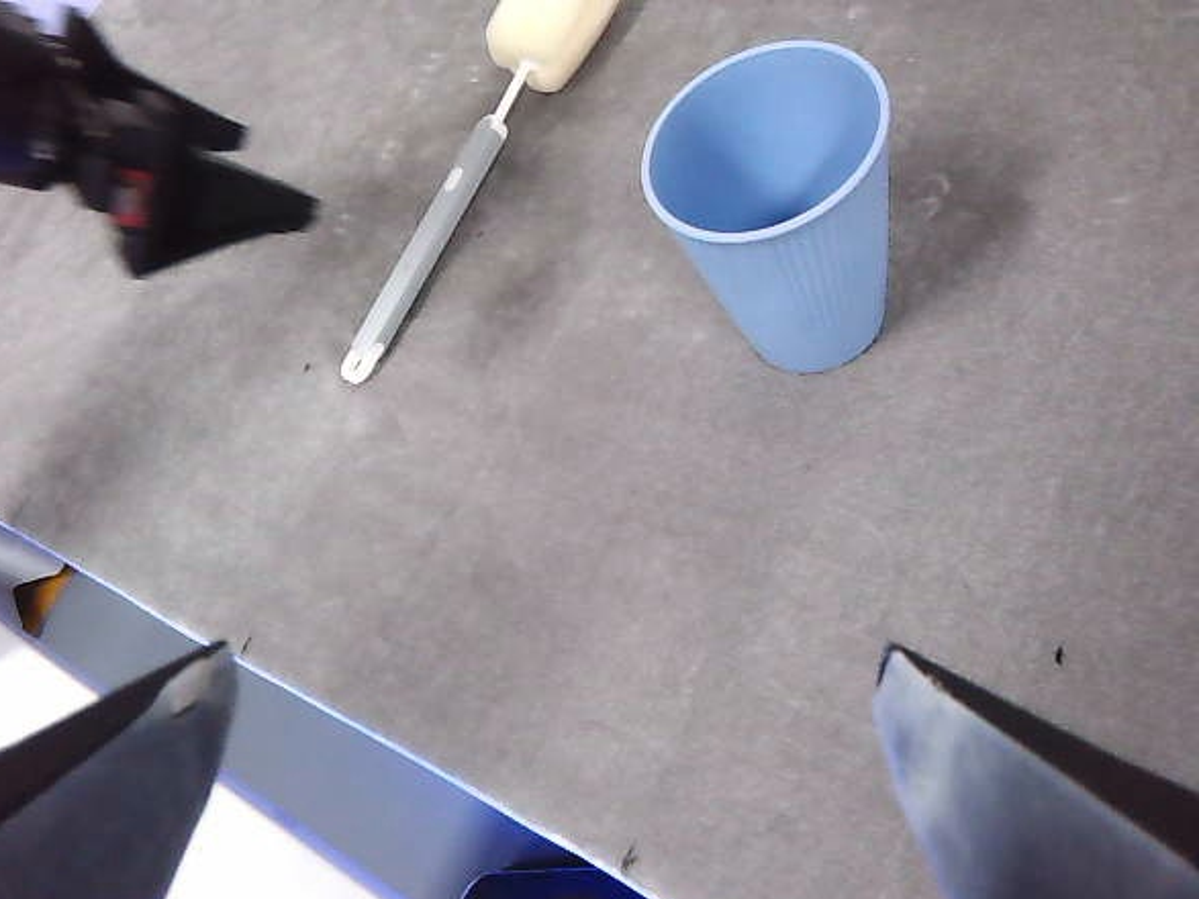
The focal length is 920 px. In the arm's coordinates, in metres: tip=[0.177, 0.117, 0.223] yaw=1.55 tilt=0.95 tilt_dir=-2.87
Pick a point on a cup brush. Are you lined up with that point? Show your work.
Cup brush: pixel (446, 215)
Where the gripper would land, going straight down: (796, 873)
Offset right in the image ≈ -0.144 m
Offset up in the image ≈ 0.336 m
Image right, in the arm's axes = (cos(yaw), sin(yaw)) = (cos(1.55), sin(1.55)) = (0.021, 1.000)
Image up, in the arm's axes = (-sin(yaw), cos(yaw)) = (-1.000, 0.021)
Move = offset right × image right + offset up × image up = -0.144 × (0.021, 1.000) + 0.336 × (-1.000, 0.021) = (-0.339, -0.137) m
Goal = tip + move = (0.177, 0.117) + (-0.339, -0.137) = (-0.162, -0.020) m
Distance to move = √((-0.339)² + (-0.137)²) = 0.366 m
Lined up (within 0.02 m)? 0.366 ≥ 0.02, so no
